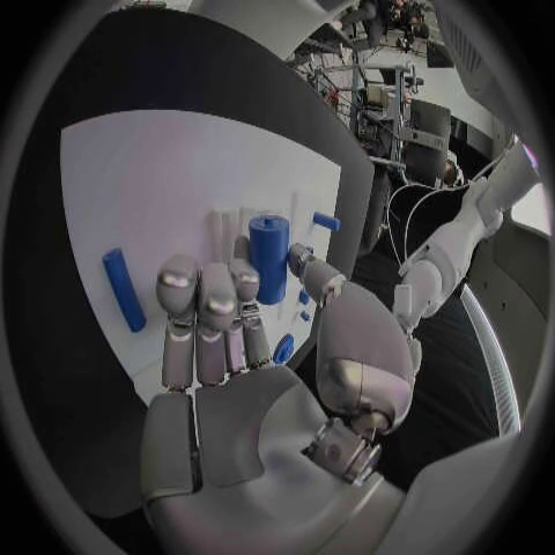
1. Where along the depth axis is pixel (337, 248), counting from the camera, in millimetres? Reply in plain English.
Relative to the camera, pixel (337, 248) sits at a depth of 391 millimeters.
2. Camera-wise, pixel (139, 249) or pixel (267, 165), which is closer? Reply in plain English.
Measured from the camera, the closer of pixel (139, 249) and pixel (267, 165) is pixel (139, 249).
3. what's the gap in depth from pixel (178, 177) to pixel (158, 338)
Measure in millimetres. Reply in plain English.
From the camera, pixel (158, 338) is more distant than pixel (178, 177) by 26 millimeters.
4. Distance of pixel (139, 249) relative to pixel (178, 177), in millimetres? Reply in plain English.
A straight line from pixel (178, 177) to pixel (139, 249) would be 51 millimeters long.
